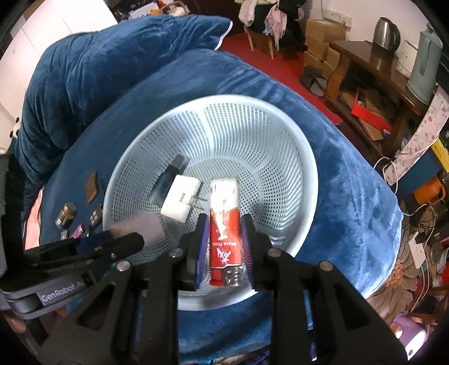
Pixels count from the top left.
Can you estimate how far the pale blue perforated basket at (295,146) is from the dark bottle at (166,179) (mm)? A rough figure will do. 188 mm.
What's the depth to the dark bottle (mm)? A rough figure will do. 257 mm.
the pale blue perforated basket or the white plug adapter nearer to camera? The pale blue perforated basket.
